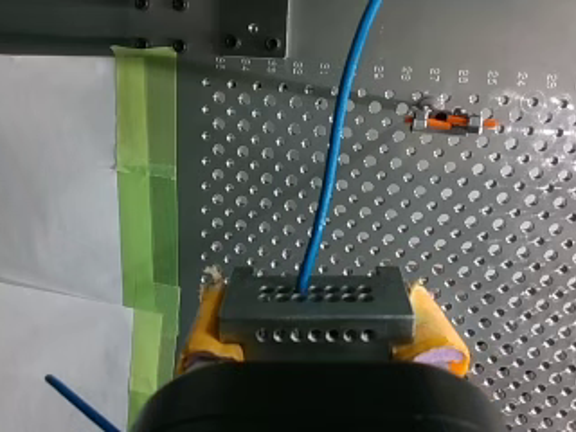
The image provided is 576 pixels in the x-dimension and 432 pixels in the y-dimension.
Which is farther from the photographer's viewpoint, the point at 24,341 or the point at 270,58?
the point at 24,341

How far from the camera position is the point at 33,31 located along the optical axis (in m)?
0.446

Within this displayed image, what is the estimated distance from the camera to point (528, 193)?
0.396m

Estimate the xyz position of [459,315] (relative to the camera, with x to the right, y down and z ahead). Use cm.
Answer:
(13.7, 7.9, 42.5)

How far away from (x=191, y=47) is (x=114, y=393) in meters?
0.316

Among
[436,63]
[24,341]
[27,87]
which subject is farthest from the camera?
[24,341]

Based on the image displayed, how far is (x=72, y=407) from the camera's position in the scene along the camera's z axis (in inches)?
20.49

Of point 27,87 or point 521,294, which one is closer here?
point 521,294

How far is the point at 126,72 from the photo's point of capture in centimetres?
43.3

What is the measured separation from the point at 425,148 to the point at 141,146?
22.5cm

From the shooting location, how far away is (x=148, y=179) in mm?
448

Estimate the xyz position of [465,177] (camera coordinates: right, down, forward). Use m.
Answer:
(0.132, -0.029, 0.401)

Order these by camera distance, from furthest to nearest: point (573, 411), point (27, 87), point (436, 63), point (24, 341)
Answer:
point (24, 341) > point (27, 87) > point (573, 411) > point (436, 63)

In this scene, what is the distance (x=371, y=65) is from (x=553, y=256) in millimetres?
198

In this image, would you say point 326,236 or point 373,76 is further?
point 326,236

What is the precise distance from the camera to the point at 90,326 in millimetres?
492

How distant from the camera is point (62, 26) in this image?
44.0cm

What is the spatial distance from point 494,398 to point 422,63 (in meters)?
0.272

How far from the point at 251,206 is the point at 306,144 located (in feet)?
0.219

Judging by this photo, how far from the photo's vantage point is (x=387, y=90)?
1.312 ft

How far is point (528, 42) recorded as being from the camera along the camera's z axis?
14.74 inches

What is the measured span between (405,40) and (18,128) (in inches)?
12.62

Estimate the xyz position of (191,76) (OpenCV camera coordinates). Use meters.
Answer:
(-0.074, -0.107, 0.423)
